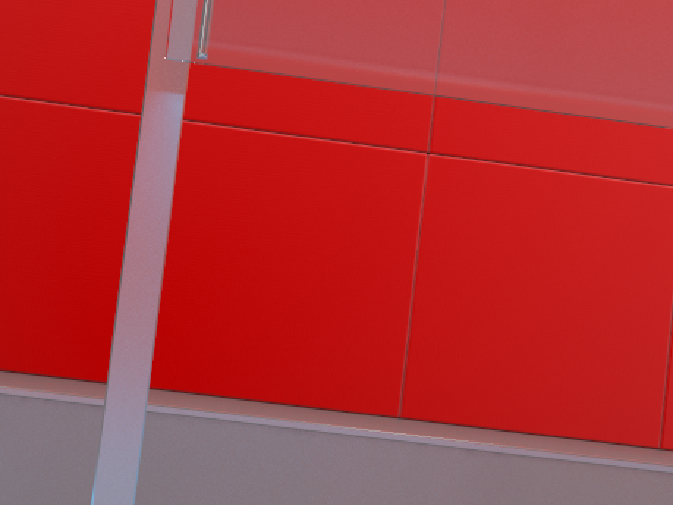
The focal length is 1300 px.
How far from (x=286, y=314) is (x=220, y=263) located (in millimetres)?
155

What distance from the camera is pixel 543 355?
247 centimetres

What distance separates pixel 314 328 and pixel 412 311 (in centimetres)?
19

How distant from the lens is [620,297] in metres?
2.51

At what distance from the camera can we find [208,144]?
7.89ft

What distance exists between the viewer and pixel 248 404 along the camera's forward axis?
215 centimetres

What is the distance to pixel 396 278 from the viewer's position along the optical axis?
96.1 inches

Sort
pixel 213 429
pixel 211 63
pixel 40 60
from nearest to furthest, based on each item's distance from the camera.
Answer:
pixel 211 63 → pixel 213 429 → pixel 40 60

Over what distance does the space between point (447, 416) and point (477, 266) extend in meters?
0.28

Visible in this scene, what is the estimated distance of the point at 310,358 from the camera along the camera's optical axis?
240cm

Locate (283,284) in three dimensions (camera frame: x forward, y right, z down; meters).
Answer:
(2.41, -0.10, 0.06)

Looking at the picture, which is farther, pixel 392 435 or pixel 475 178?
pixel 475 178

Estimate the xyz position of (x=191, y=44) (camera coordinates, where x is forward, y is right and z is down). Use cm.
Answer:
(68, -8, -11)

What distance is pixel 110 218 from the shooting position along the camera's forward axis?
2.37 m

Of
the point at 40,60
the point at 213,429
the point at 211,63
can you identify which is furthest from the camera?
the point at 40,60

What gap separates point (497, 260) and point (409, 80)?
1.78 meters

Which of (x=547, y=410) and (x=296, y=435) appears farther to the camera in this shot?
(x=547, y=410)

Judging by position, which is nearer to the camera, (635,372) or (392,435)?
(392,435)

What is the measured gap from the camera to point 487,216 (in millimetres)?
2477

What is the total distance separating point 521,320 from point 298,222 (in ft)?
1.50

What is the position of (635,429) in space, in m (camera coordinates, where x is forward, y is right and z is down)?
(2.49, 0.56, 0.33)

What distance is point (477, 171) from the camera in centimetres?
248

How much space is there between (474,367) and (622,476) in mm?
812
